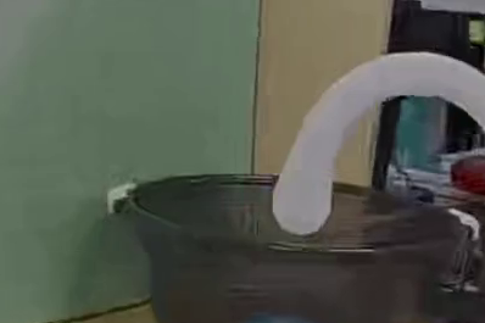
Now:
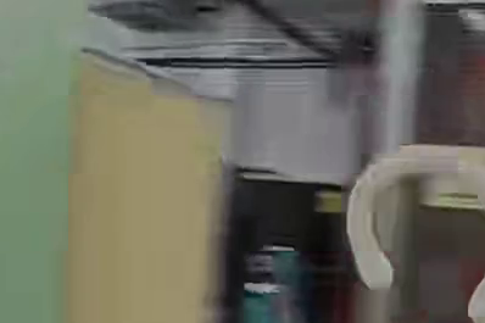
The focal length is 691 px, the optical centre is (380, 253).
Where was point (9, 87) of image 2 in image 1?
out of view
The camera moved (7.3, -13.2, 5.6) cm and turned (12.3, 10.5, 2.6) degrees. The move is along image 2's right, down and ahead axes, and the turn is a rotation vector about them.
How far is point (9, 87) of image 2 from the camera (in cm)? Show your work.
Match in image 1: out of view, so can't triangulate
Depth by eye: about 74.7 cm
